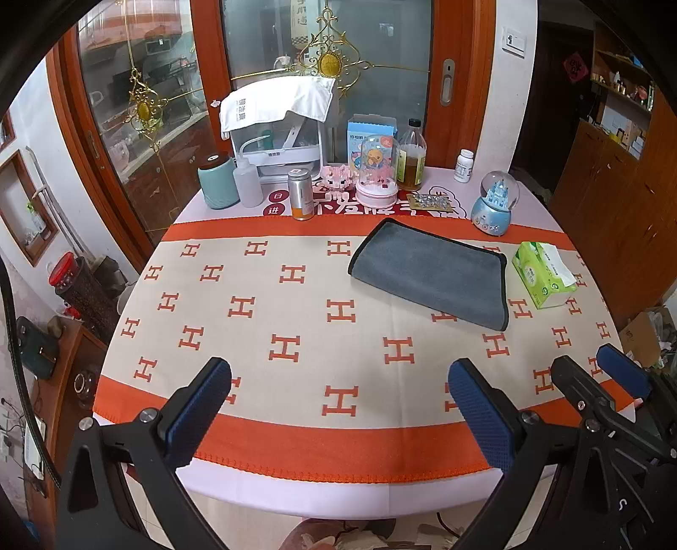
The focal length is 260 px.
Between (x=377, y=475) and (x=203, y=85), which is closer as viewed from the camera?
(x=377, y=475)

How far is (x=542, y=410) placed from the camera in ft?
0.942

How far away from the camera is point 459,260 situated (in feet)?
1.569

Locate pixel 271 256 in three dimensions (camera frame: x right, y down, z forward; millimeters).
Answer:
(-130, -60, 511)

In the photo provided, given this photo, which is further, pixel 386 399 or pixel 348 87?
pixel 348 87

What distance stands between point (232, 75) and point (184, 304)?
0.685 m

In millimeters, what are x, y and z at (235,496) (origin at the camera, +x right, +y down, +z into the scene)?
(-135, 280, 243)

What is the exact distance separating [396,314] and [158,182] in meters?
1.110

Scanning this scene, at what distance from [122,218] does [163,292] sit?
0.952 metres

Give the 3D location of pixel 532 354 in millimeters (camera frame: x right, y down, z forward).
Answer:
(343, 119, 351)

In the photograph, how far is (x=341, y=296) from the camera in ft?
1.464

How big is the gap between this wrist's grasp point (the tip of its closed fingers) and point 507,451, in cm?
9.3

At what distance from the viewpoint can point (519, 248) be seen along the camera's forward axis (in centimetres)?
45.0

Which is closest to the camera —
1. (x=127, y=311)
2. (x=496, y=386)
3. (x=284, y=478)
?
(x=284, y=478)

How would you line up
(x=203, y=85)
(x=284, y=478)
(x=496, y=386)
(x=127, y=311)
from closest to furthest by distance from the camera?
(x=284, y=478) → (x=496, y=386) → (x=127, y=311) → (x=203, y=85)

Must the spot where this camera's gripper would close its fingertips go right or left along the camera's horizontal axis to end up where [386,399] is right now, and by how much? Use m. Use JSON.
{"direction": "right", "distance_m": 0.070}

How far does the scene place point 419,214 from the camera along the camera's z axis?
23.14 inches

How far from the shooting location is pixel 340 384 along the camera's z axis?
35.0cm

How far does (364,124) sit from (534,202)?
615 millimetres

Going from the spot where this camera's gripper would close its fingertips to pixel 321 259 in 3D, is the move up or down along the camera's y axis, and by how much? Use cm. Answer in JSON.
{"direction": "up", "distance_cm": 8.6}

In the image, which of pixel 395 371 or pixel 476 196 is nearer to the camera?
pixel 395 371

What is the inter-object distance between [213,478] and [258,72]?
0.949 metres

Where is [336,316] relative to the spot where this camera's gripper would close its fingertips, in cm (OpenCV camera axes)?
(0.0, 1.4, 29.0)

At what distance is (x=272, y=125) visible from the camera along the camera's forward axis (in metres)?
0.565

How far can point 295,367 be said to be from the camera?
368 mm

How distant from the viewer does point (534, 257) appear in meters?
0.410

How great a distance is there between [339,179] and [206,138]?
59.8 cm
